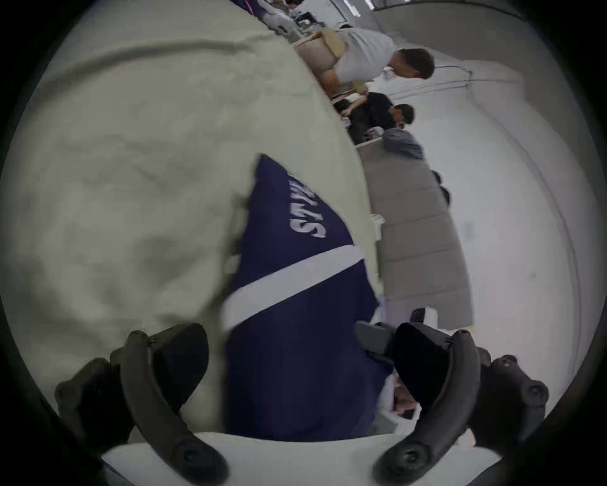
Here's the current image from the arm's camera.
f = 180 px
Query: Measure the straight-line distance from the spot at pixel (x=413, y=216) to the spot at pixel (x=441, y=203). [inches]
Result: around 6.2 in
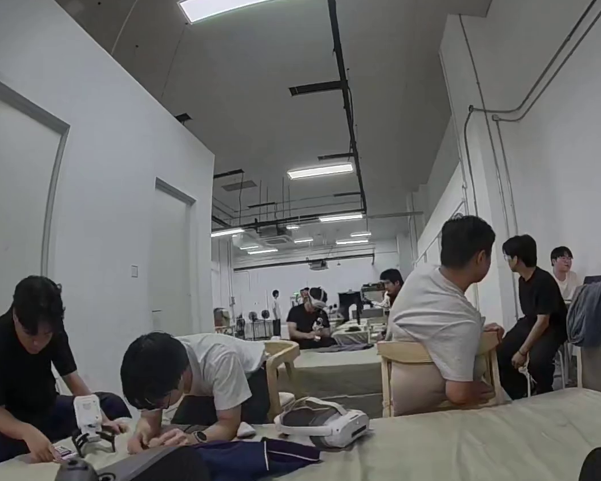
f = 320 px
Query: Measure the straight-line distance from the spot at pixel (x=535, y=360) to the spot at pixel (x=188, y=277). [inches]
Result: around 141.4 in
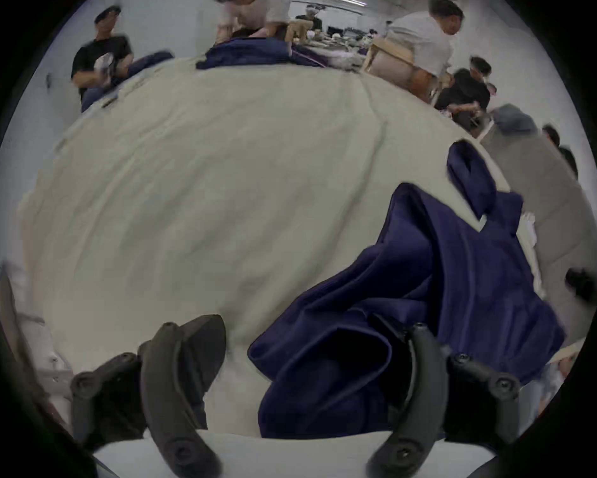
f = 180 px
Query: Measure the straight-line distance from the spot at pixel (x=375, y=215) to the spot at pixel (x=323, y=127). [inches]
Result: around 4.9 in
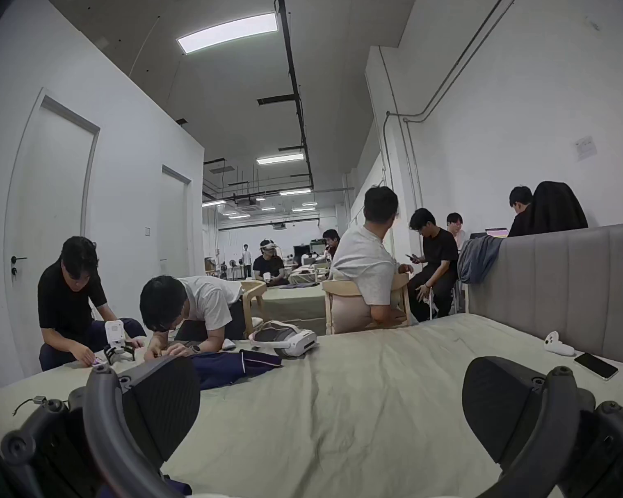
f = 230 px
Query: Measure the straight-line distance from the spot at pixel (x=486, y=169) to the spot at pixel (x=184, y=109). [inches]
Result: around 272.1 in
